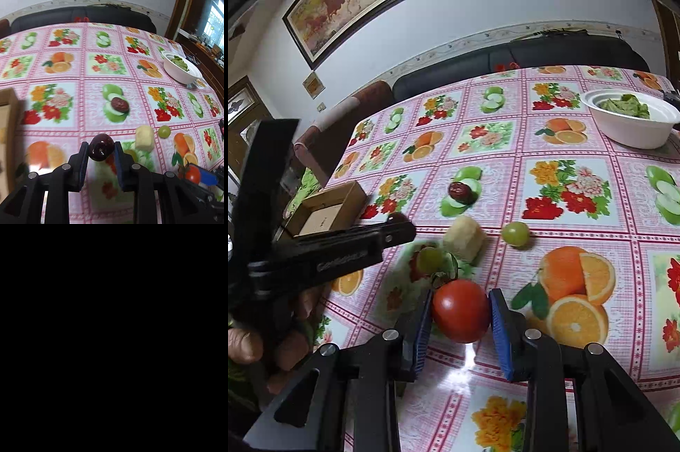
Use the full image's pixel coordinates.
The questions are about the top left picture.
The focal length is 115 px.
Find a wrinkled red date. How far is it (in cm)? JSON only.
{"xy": [119, 105], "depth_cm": 18.6}
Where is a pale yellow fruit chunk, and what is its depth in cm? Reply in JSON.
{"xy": [144, 138], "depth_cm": 14.6}
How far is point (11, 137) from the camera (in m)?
0.13
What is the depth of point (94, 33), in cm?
30.9
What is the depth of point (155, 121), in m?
0.20
